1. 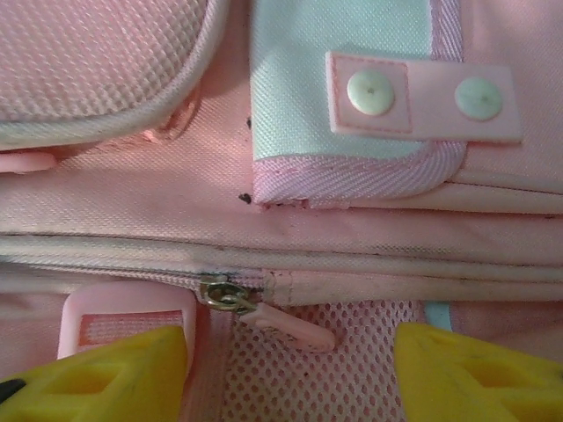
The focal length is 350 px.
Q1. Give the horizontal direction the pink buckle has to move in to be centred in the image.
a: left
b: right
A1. a: left

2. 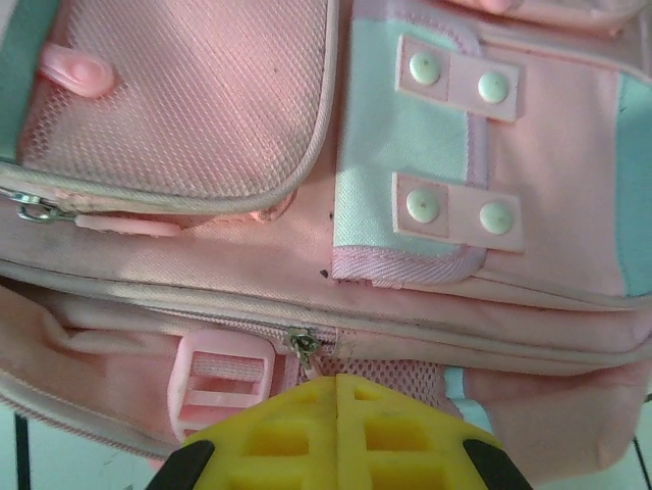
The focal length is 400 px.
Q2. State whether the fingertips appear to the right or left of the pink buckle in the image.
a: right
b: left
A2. a: right

